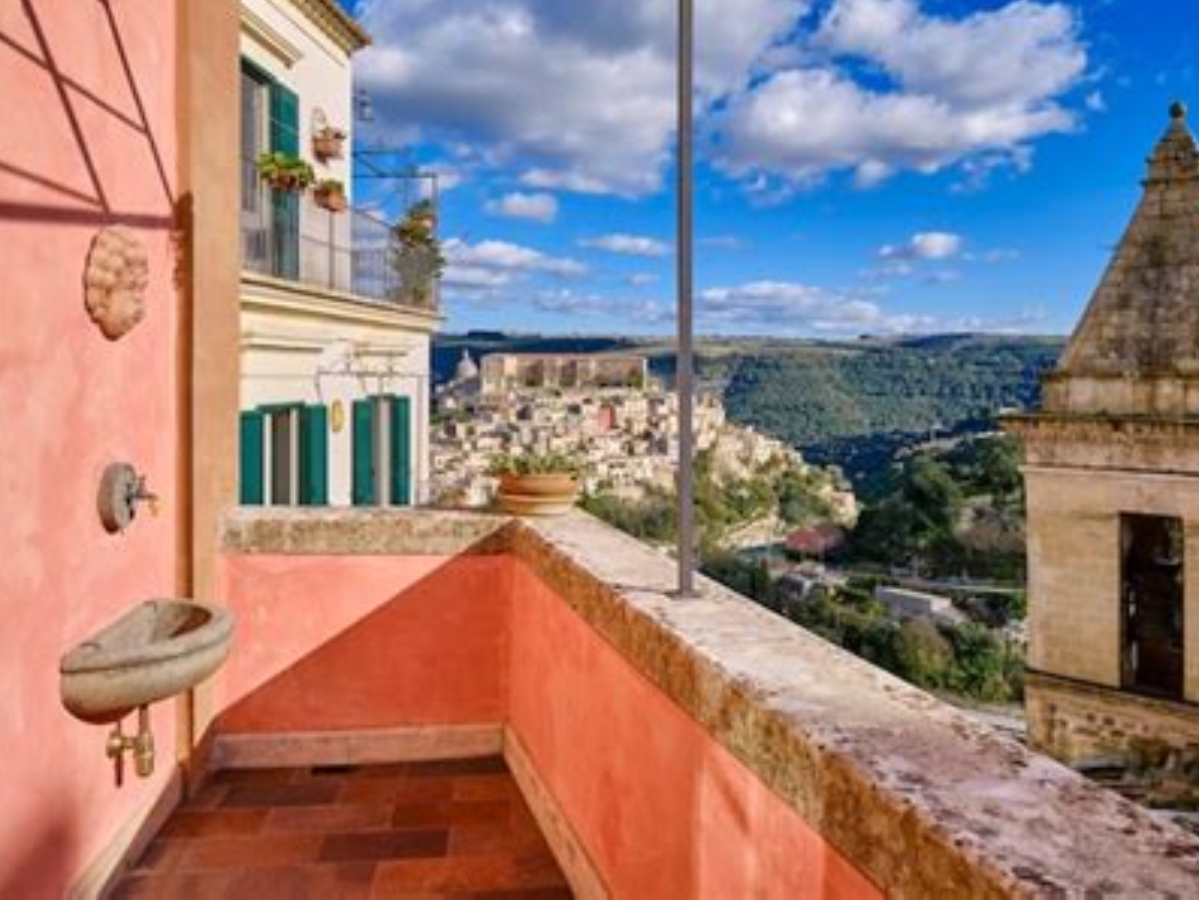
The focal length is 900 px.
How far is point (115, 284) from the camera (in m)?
2.69
